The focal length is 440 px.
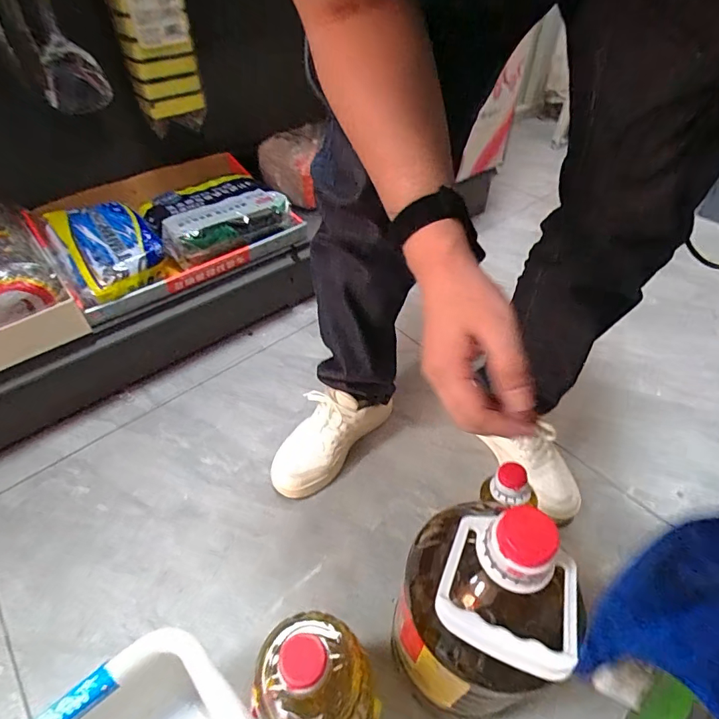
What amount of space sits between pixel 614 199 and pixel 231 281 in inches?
24.37

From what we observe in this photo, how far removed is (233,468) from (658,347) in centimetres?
89.8

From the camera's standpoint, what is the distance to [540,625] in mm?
437

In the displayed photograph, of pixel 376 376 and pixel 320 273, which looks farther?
pixel 376 376

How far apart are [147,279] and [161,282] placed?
0.073 feet

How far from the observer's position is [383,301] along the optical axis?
583 mm

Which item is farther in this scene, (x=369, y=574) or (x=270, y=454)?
(x=270, y=454)

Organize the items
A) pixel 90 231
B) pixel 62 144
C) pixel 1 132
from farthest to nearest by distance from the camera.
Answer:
pixel 62 144, pixel 1 132, pixel 90 231

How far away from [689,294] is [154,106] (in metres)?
1.178

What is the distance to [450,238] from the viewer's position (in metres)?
0.315

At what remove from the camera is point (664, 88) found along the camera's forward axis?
37.1 cm

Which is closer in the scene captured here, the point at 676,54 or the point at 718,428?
the point at 676,54

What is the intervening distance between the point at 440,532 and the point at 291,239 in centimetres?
63.6

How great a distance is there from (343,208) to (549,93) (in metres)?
1.577

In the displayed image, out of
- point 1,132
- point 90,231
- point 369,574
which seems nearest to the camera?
point 369,574

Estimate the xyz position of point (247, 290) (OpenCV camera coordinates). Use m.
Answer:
(-0.221, -0.136, 0.876)

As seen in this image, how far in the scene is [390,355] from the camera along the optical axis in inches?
25.79

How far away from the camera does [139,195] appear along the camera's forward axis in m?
0.867

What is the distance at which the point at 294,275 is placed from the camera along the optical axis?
0.915 m

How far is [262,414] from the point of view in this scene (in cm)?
79.3

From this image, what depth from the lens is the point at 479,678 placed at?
355 mm

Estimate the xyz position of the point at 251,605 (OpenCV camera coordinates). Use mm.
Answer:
(-142, 325, 584)

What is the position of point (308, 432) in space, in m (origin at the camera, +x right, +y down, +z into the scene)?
(-0.079, 0.114, 0.690)
